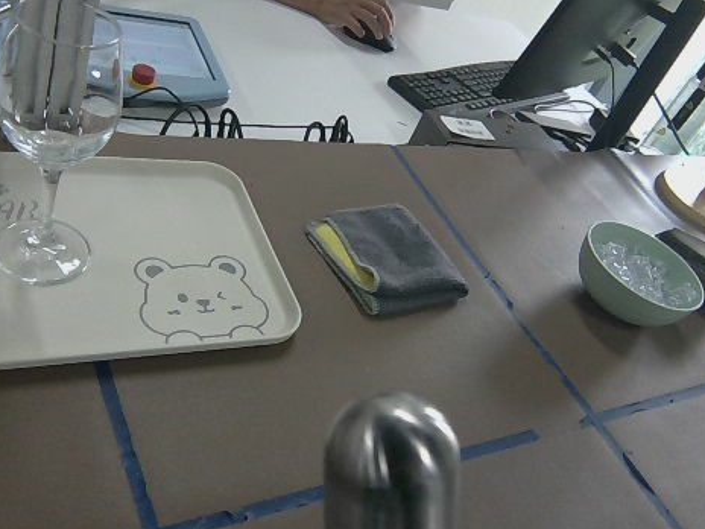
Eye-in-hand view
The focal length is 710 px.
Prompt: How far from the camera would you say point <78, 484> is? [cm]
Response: 41.7

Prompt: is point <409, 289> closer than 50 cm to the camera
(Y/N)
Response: N.

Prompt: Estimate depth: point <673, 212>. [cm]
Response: 101.1

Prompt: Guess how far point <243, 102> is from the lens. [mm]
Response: 1009

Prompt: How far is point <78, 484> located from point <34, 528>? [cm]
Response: 3.4

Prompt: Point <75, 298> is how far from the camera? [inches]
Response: 20.1

